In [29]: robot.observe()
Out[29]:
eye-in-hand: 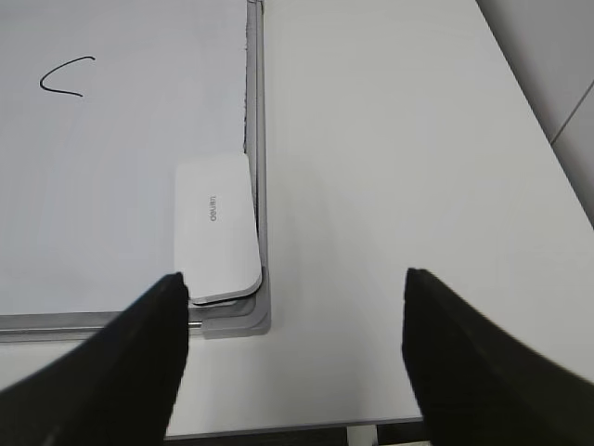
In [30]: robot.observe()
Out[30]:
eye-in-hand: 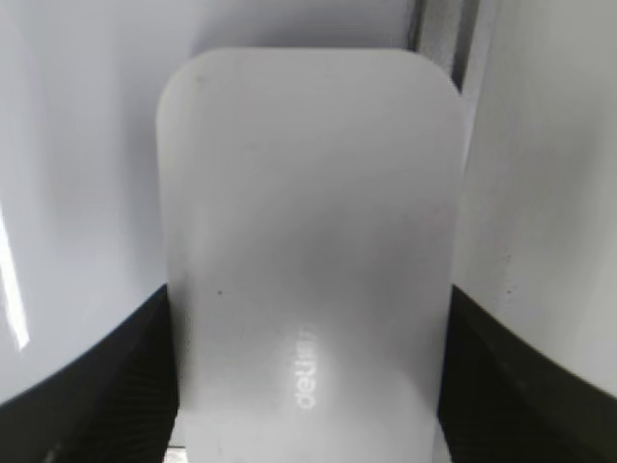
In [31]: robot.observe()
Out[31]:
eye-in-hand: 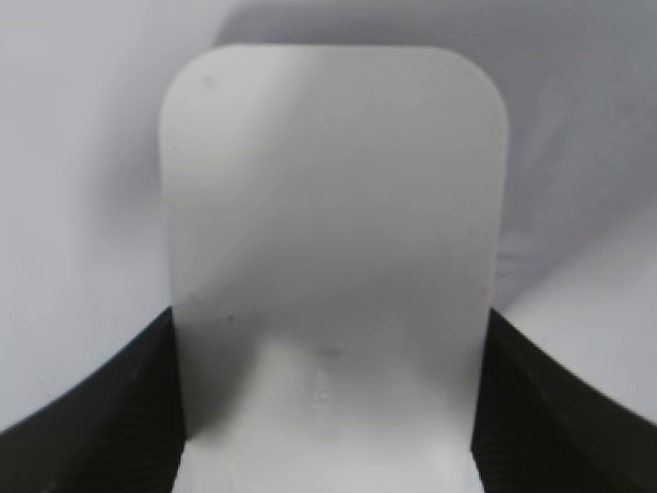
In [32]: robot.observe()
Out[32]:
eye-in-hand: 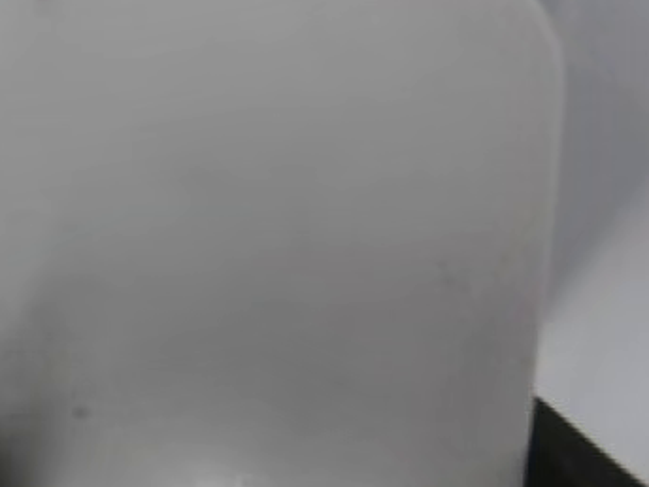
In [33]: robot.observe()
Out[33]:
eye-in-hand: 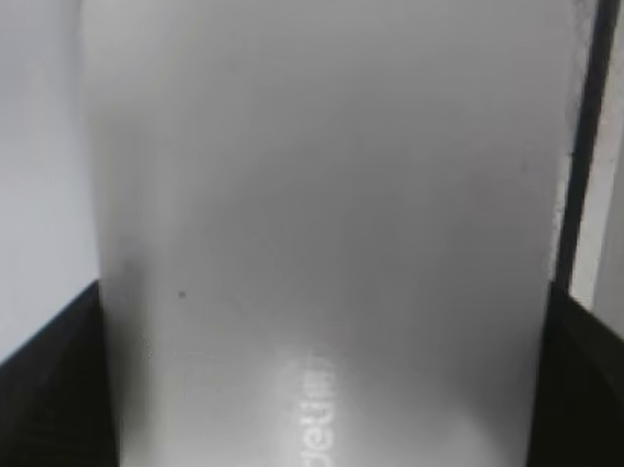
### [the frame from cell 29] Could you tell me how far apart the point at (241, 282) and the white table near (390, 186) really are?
17.4 cm

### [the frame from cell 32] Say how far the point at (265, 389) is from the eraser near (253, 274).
1.3 cm

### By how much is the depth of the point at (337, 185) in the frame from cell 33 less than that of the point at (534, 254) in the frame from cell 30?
5.7 cm

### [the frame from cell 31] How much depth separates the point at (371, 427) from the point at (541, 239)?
3.1 cm

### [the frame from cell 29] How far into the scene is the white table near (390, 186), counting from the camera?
41.2 cm

